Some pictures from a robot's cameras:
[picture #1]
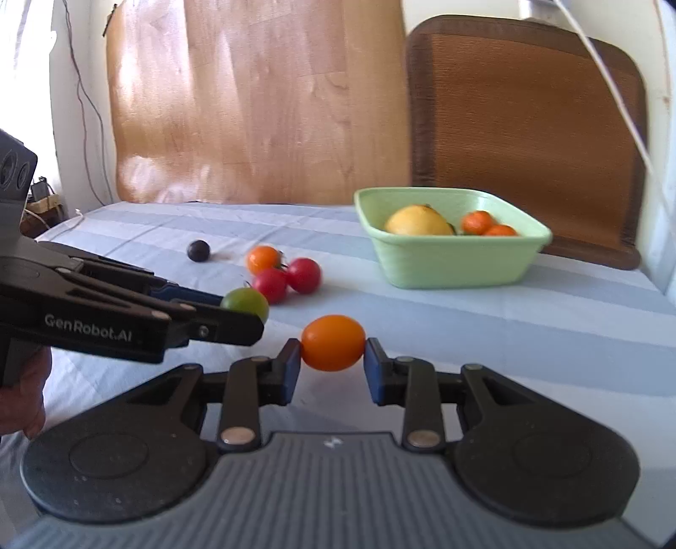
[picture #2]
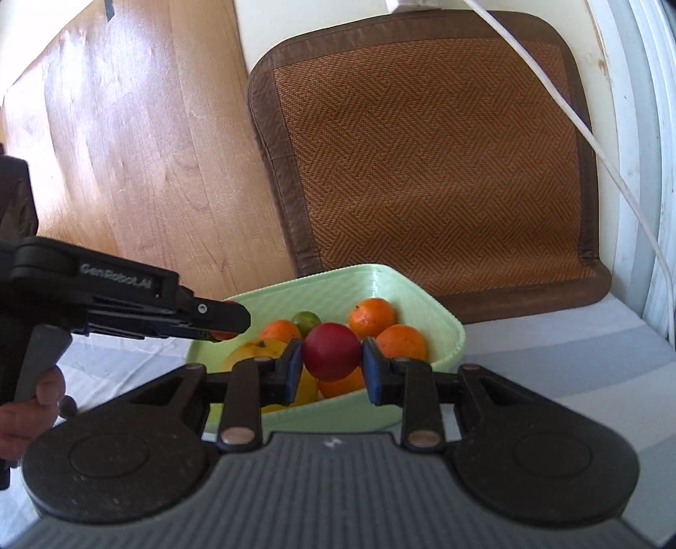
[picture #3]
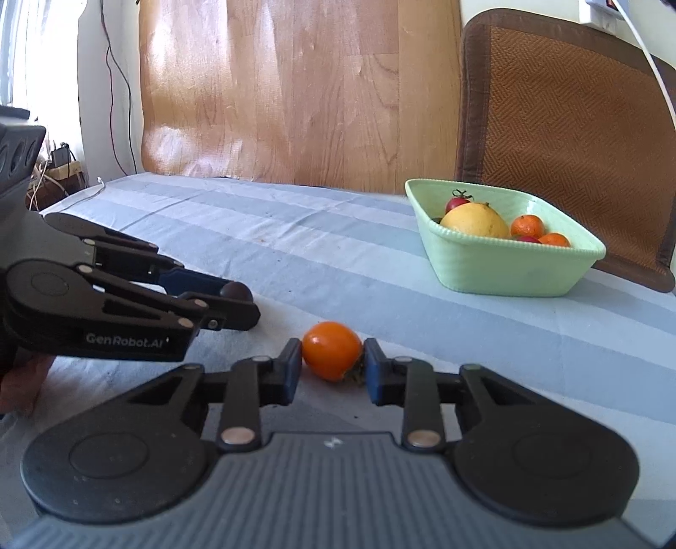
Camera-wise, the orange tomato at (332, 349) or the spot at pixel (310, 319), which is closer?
The orange tomato at (332, 349)
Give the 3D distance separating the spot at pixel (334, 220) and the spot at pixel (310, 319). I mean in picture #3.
Approximately 18.6 cm
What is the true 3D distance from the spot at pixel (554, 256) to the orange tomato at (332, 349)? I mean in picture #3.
Approximately 18.0 cm
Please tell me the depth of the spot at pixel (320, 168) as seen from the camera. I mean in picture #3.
Approximately 50.7 cm
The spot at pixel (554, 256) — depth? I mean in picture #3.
Approximately 19.2 cm
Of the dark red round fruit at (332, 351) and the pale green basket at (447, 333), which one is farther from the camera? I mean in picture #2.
The pale green basket
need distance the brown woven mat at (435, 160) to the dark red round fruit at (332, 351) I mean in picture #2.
Approximately 24.3 cm
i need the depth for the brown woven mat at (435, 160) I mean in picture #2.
Approximately 29.4 cm
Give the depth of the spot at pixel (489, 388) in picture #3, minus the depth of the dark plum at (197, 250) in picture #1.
-23.9 cm
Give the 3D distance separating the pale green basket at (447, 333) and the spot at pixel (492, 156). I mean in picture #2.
Approximately 21.2 cm
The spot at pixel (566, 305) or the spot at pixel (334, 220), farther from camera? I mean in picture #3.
The spot at pixel (334, 220)
